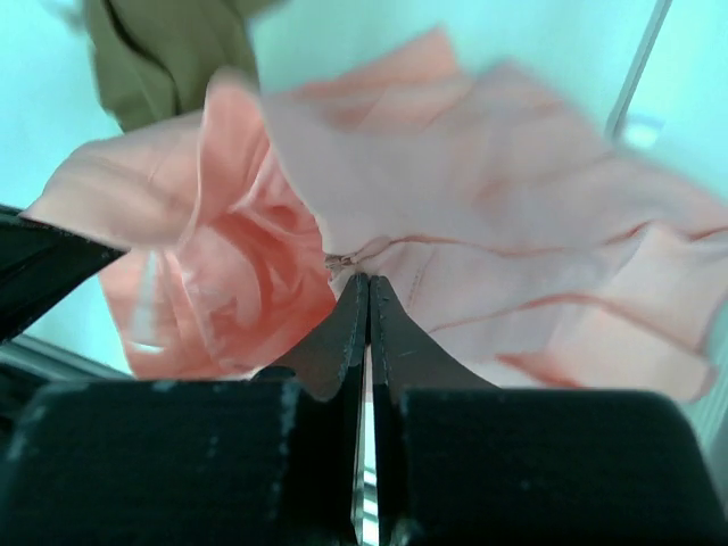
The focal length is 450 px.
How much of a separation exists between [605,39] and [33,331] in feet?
2.211

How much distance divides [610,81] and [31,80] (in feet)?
1.993

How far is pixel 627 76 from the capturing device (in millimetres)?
397

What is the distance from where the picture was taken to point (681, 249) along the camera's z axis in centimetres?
38.1

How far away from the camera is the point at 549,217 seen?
40.3 centimetres

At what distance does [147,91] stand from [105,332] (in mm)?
263

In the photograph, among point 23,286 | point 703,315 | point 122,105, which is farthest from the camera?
point 122,105

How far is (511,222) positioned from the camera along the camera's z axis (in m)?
0.402

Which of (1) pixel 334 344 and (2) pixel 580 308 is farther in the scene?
(2) pixel 580 308

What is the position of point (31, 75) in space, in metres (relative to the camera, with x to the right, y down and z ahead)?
(-0.380, -0.201, 0.516)

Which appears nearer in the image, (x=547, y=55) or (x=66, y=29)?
(x=547, y=55)

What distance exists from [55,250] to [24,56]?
1.429ft

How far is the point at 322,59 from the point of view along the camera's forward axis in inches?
17.60

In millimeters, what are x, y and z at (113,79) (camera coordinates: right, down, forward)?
(-258, -178, 462)

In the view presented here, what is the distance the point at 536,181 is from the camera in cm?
40.8

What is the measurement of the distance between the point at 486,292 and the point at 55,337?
1.580 feet

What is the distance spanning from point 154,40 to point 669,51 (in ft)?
1.528

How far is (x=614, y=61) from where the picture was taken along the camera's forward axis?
1.312ft

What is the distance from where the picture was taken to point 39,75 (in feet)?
1.686

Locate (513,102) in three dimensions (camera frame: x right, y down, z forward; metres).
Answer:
(0.132, -0.138, 0.409)

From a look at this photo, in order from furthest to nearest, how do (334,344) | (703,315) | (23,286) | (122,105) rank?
(122,105) > (703,315) > (23,286) > (334,344)

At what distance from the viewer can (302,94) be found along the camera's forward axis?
1.413 feet
